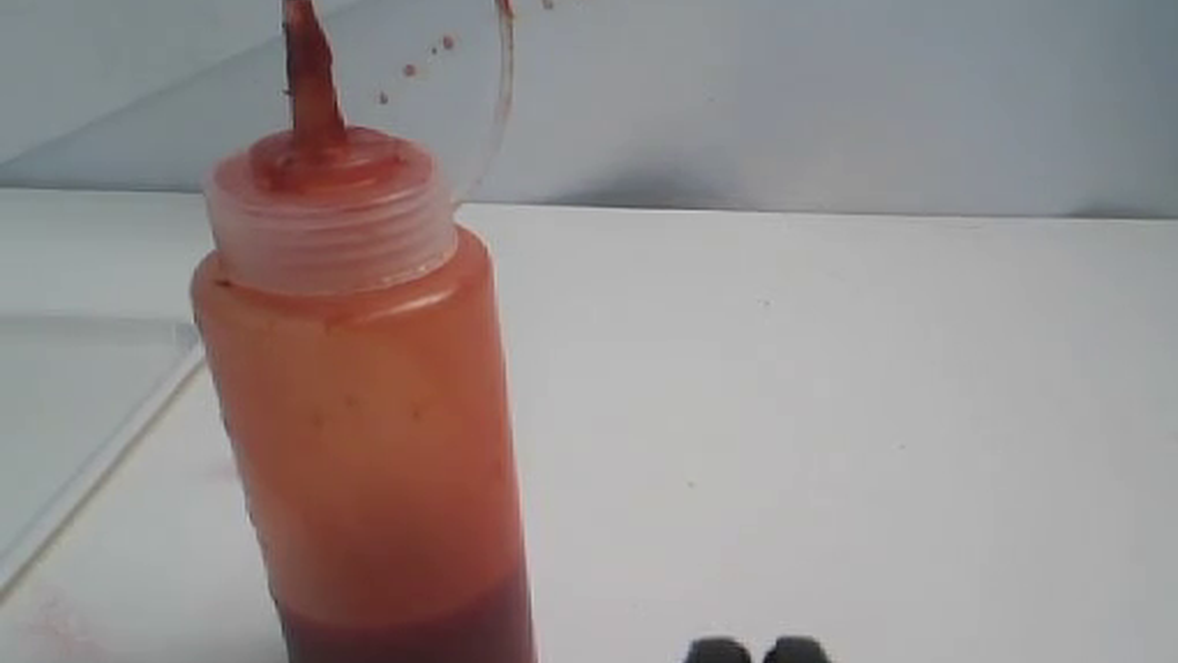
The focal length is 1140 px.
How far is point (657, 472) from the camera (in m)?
0.46
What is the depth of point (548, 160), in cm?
69.9
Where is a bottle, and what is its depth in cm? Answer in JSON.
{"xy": [375, 440], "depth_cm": 27.1}
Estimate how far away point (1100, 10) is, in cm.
63.6
